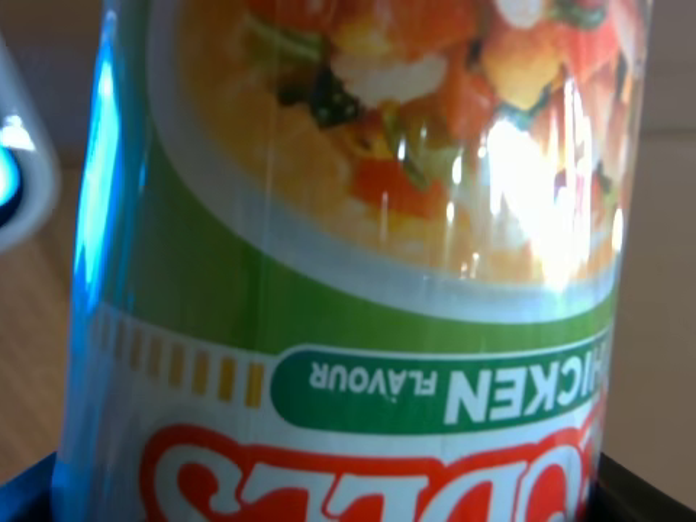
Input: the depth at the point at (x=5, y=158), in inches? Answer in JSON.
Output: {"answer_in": 5}
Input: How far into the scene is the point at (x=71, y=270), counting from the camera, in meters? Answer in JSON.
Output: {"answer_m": 0.25}
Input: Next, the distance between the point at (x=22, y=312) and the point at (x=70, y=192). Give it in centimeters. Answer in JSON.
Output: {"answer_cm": 6}
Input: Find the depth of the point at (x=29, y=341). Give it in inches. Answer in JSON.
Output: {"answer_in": 9}
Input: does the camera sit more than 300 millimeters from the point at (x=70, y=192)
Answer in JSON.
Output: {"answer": false}
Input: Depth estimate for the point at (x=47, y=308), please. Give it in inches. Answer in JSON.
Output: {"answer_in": 9}
